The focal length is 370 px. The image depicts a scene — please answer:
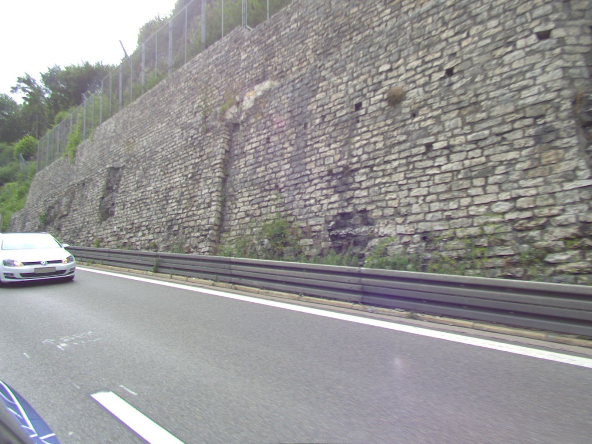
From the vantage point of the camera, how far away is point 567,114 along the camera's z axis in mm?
5955

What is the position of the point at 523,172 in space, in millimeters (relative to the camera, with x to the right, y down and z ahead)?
(3895, -830, 6176)

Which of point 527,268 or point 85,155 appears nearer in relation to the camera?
point 527,268

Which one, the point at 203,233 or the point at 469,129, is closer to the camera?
the point at 469,129

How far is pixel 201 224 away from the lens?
39.1 feet

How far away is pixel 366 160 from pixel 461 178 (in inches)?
90.2

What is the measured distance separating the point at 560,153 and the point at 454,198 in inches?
70.2

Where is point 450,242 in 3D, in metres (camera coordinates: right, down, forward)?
(2.87, 0.38, 6.76)

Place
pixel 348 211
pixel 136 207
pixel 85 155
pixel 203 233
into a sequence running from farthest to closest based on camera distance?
1. pixel 85 155
2. pixel 136 207
3. pixel 203 233
4. pixel 348 211

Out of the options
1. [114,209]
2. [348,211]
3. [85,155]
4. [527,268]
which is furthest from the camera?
[85,155]

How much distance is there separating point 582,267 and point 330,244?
426cm

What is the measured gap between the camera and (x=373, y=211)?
8.07 metres

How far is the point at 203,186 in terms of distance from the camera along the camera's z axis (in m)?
12.4

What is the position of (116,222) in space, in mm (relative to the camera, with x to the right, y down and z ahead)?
(-7899, 45, 16597)

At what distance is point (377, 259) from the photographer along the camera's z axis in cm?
714

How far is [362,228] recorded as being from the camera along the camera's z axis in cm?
812

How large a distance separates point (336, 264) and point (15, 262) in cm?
995

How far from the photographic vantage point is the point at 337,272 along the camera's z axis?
24.0 ft

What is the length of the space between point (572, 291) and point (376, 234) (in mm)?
3786

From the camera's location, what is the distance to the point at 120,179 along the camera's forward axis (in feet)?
57.3

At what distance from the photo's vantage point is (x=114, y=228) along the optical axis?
54.4 ft

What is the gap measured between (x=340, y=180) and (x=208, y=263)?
4279mm

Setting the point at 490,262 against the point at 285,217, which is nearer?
the point at 490,262
